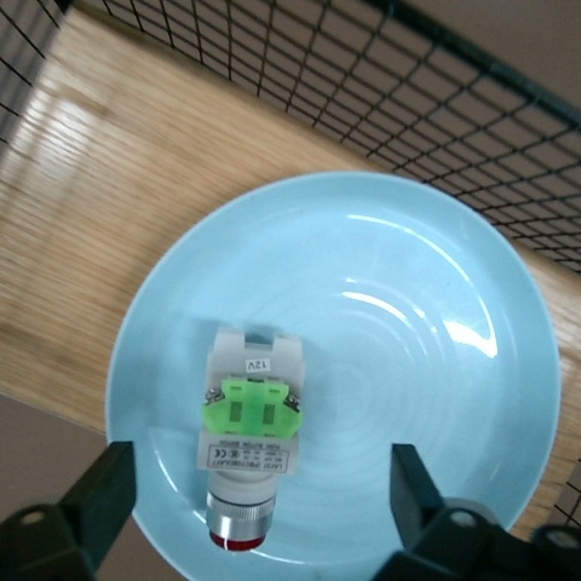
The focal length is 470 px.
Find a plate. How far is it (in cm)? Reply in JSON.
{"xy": [413, 305], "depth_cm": 20.3}
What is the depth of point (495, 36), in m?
0.351
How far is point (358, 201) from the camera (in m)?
0.187
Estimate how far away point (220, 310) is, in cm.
19.3
